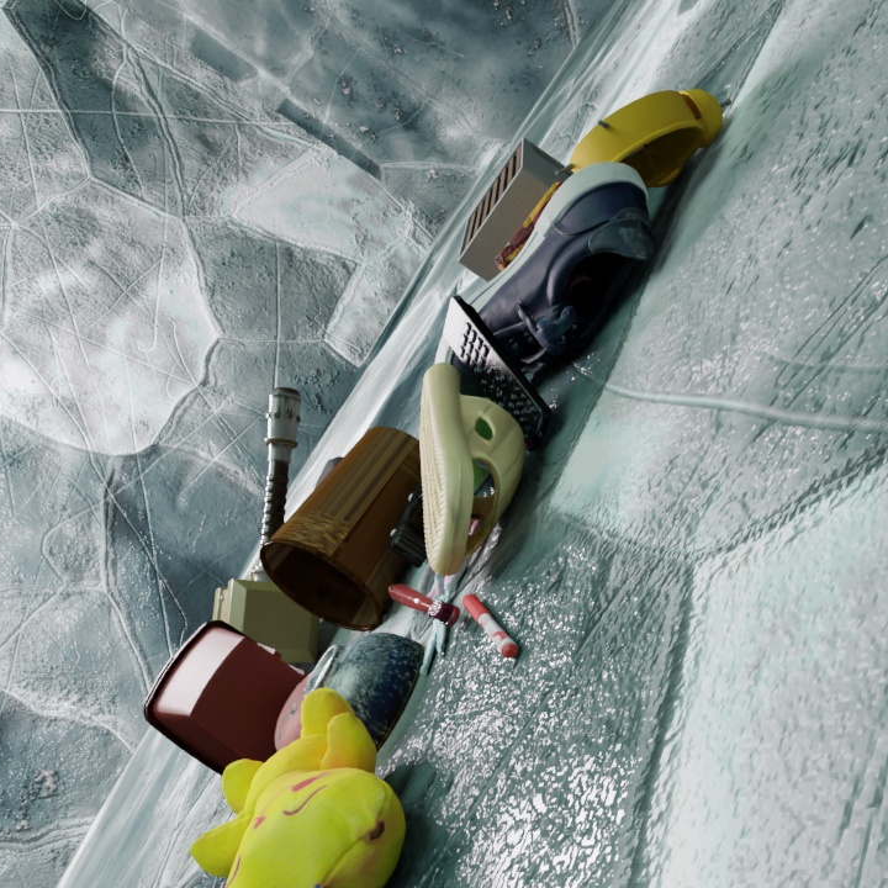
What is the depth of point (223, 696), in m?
1.02
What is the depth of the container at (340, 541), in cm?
111.0
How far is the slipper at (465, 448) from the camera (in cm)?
90.5
